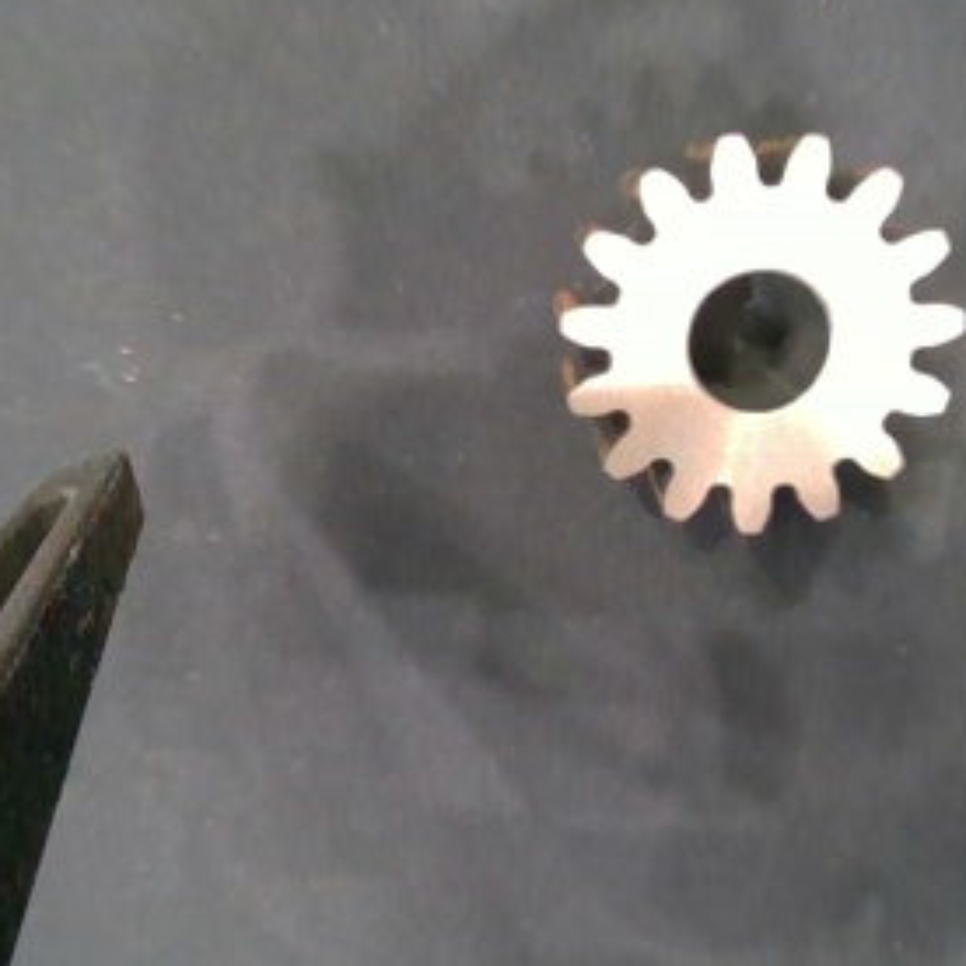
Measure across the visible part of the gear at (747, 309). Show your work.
Actual size: about 3.7 cm
Opposite edges: (657, 170), (845, 461)
Size in pixels = sqrt((845 - 657)^2 + (461 - 170)^2) = 346 px
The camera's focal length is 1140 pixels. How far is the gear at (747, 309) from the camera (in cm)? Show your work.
Distance from the camera = focal length * actual size / size in pixels = 1140 * 3.7 / 346 = 12.2 cm
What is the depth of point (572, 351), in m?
0.144
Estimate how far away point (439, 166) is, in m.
0.138
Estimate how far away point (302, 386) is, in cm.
14.7
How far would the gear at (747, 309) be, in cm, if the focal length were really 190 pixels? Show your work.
Distance from the camera = focal length * actual size / size in pixels = 190 * 3.7 / 346 = 2.0 cm
